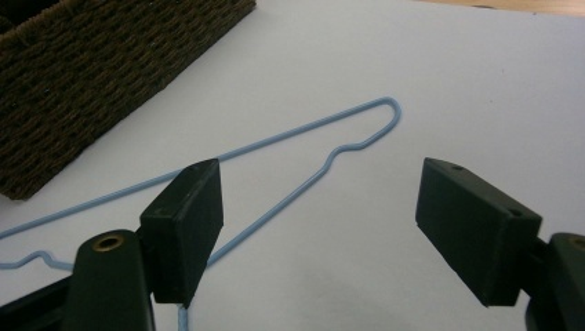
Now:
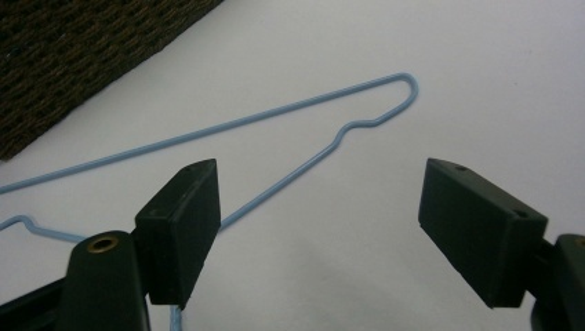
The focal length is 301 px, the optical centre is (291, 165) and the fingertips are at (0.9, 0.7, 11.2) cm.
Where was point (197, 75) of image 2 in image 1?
[198, 110]
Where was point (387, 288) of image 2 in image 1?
[379, 302]
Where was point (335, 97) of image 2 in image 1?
[325, 123]
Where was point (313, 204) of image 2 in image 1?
[308, 225]
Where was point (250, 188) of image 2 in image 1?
[249, 213]
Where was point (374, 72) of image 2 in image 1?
[359, 98]
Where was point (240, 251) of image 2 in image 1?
[241, 274]
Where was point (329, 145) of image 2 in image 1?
[320, 169]
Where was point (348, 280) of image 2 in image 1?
[343, 296]
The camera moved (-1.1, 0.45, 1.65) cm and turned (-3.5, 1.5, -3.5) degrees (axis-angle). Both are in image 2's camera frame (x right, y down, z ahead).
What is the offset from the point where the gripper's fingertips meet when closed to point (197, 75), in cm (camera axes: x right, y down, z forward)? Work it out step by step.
Match in image 1: (198, 110)
Lens distortion: small
Corrected for the turn = (198, 110) rotated by (3.5, -1.5, 3.5) degrees = (192, 84)
Parallax in y = 84 - 75 = 9 px, too small to triangulate
Estimated depth ≈ 29.8 cm
Right of the camera = (x - centre x) · depth / focal length = (197 - 291) · 29.8 / 301 = -9.3 cm
Down from the camera = (y - centre y) · depth / focal length = (75 - 165) · 29.8 / 301 = -8.9 cm
From the fingertips = (right, down, depth) - fingertips = (-9.3, -8.9, 29.8) - (0.9, 0.7, 11.2) = (-10.2, -9.6, 18.6) cm
Is that point where the fingertips would close? no
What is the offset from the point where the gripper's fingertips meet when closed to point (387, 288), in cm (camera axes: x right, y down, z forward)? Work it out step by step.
Match in image 1: (379, 302)
Lens distortion: small
Corrected for the turn = (379, 302) rotated by (3.5, -1.5, 3.5) degrees = (361, 284)
Parallax in x = 361 - 387 = -26 px
Pixels from centre = 361 - 291 = 70 px
Depth = (focal length · move right - pixels from centre · move ahead) / parallax = (301 · (-1.1) - 70 · 1.65) / (-26) = (-331.1 - 115.5) / (-26) = -446.6 / (-26) = 17.2 cm
Right of the camera = (x - centre x) · depth / focal length = (387 - 291) · 17.2 / 301 = 5.5 cm
Down from the camera = (y - centre y) · depth / focal length = (288 - 165) · 17.2 / 301 = 7.0 cm
From the fingertips = (right, down, depth) - fingertips = (5.5, 7.0, 17.2) - (0.9, 0.7, 11.2) = (4.6, 6.3, 6.0) cm
Is that point where the fingertips would close? no
